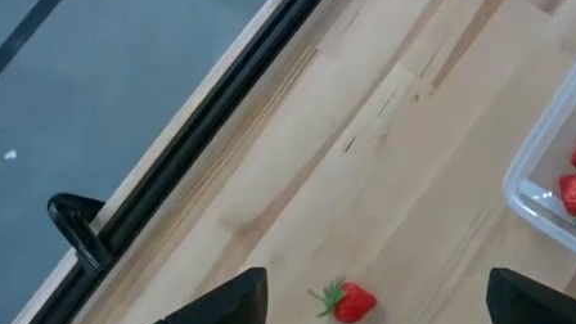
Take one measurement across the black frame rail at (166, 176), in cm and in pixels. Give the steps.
True size ≈ 2.7 cm
Edge pixels: (152, 165), (177, 184)
Size in pixels = √((177 − 152)² + (184 − 165)²) = 31 px
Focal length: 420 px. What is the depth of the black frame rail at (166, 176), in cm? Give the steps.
Depth = focal length × true size / size in pixels = 420 × 2.7 / 31 = 36.6 cm
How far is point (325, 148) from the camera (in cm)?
36.8
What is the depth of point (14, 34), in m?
1.425
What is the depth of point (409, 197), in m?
0.355
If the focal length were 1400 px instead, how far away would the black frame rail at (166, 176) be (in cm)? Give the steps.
Depth = focal length × true size / size in pixels = 1400 × 2.7 / 31 = 121.9 cm
